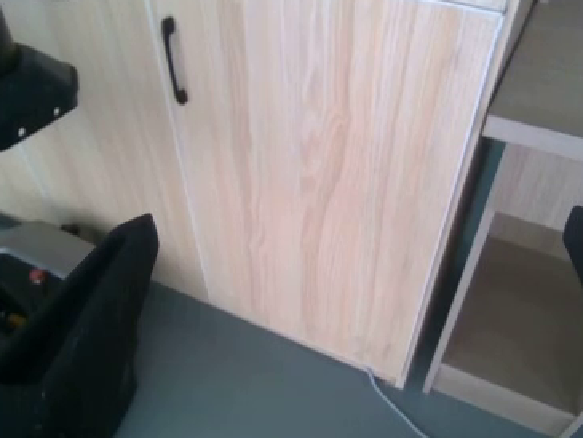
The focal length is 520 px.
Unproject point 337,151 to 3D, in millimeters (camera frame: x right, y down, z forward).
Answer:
(63, -89, 715)

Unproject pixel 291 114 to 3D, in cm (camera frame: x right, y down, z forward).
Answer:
(0.1, -13.7, 71.0)

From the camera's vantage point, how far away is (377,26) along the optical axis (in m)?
0.584

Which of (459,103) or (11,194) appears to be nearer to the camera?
(459,103)

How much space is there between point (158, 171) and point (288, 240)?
0.252 meters

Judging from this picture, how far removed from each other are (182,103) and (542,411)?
838 millimetres

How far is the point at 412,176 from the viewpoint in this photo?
688 millimetres

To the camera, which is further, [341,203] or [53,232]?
[53,232]

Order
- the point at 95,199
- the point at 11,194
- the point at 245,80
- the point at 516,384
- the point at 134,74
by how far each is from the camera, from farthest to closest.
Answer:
the point at 11,194 → the point at 95,199 → the point at 516,384 → the point at 134,74 → the point at 245,80

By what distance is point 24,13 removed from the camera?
817 mm

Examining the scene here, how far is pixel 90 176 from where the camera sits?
102.3 centimetres

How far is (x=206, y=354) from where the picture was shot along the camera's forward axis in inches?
44.85

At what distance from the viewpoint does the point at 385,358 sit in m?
0.979

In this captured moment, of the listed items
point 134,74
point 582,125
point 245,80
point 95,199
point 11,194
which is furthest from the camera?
point 11,194

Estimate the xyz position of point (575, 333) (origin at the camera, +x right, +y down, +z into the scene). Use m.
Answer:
(0.573, 0.231, 1.021)

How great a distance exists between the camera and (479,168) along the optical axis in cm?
70.4

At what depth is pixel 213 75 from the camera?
726mm

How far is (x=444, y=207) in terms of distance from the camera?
695 millimetres

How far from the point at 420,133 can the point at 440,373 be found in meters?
0.573

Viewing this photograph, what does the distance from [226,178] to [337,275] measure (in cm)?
24.5

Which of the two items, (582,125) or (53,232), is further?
(53,232)

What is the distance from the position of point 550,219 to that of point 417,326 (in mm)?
315

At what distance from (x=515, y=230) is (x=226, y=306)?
66.1 cm
